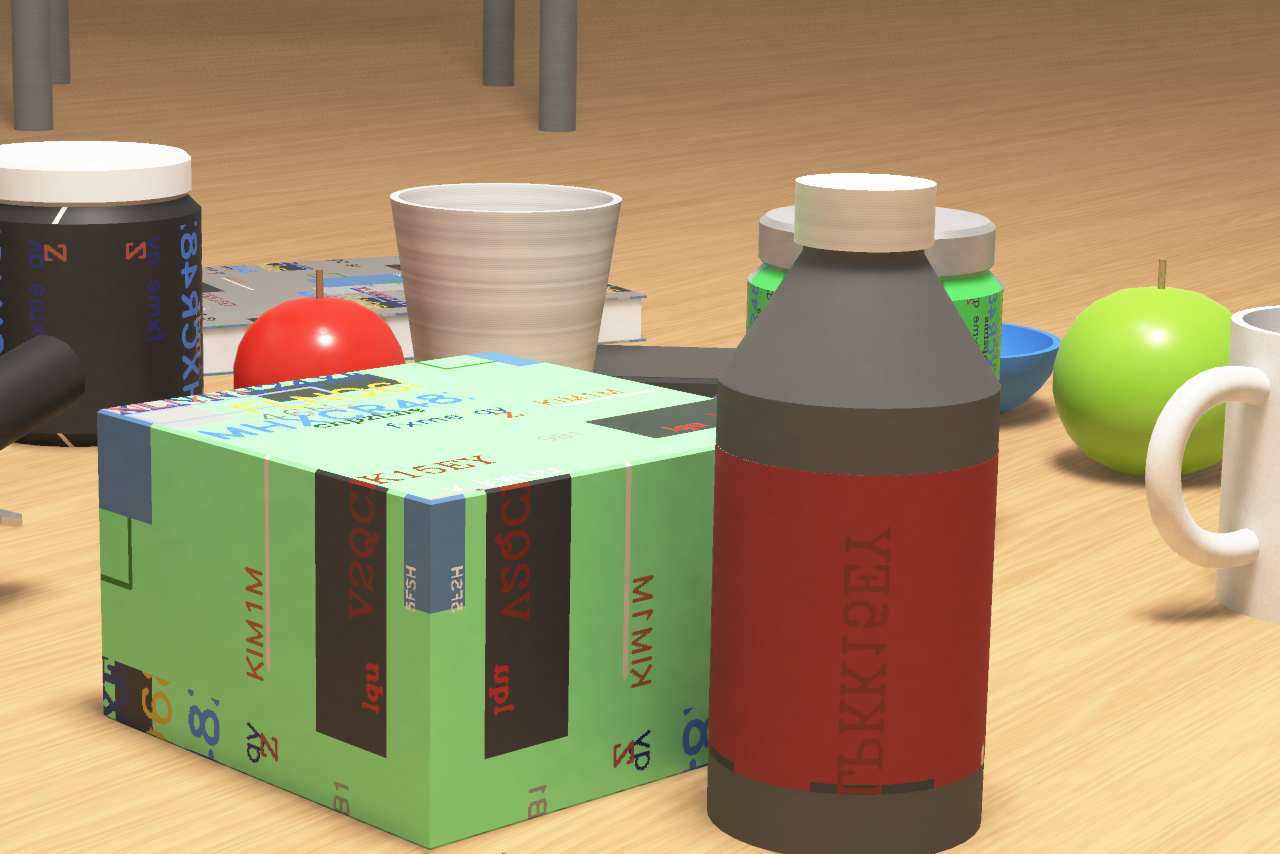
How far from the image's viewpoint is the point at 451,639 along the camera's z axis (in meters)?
0.592

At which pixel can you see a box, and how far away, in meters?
[416,586], 0.588 meters

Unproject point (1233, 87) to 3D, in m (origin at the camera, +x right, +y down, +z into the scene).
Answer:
(0.544, -0.311, 2.565)

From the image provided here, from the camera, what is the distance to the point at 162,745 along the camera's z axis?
0.663 meters

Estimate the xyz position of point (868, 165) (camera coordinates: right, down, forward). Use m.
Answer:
(0.154, -0.176, 1.888)

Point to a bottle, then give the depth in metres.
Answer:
(853,542), 0.582 metres

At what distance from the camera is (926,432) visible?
58.0 cm

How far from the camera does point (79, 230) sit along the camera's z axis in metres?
0.961

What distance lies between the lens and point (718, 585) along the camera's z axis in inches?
23.88

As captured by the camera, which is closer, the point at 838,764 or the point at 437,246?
the point at 838,764

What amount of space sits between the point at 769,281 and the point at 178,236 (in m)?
0.248

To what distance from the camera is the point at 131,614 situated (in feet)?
2.193

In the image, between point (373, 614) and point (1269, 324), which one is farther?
point (1269, 324)

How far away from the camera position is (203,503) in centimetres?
64.1

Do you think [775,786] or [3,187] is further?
[3,187]

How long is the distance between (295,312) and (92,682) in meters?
0.264

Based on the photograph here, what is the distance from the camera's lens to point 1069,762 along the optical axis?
2.177 ft

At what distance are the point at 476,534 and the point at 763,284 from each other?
0.268 m

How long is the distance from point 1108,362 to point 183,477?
1.295 ft
